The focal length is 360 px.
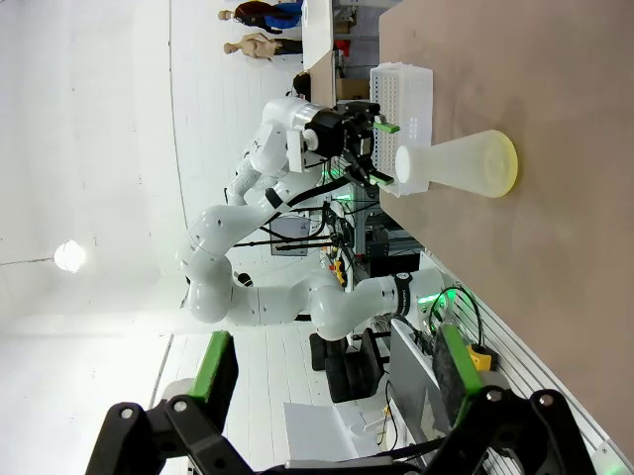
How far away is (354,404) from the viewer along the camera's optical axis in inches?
103.92

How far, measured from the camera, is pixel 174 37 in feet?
12.55

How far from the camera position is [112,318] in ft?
13.14

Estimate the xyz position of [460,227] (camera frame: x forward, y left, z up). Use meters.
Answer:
(0.650, -0.268, 0.029)

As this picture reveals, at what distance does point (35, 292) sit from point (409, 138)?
233.38 inches

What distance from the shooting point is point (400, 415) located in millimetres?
1283

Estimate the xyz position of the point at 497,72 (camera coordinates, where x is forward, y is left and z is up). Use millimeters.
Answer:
(465, -275, 262)

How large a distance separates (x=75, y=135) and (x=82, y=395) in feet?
11.25

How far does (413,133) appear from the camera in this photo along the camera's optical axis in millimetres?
704

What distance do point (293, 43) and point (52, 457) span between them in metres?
4.90

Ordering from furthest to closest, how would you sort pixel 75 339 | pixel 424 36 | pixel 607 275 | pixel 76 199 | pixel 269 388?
pixel 76 199 → pixel 75 339 → pixel 269 388 → pixel 424 36 → pixel 607 275

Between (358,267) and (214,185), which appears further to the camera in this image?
(214,185)

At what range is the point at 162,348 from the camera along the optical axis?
11.624ft

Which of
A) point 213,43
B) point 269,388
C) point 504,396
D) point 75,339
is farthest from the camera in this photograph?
point 213,43

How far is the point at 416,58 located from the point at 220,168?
13.994 ft

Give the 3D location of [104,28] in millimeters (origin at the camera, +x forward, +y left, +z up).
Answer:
(3537, 2838, 2832)

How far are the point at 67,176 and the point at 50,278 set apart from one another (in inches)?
68.42

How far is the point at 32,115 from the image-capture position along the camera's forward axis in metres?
3.74

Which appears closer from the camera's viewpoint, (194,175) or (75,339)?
(75,339)

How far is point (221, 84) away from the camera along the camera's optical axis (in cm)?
420.2

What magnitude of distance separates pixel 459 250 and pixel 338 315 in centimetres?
37.4

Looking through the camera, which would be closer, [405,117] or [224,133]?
[405,117]

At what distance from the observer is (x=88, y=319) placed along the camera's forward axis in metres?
3.92
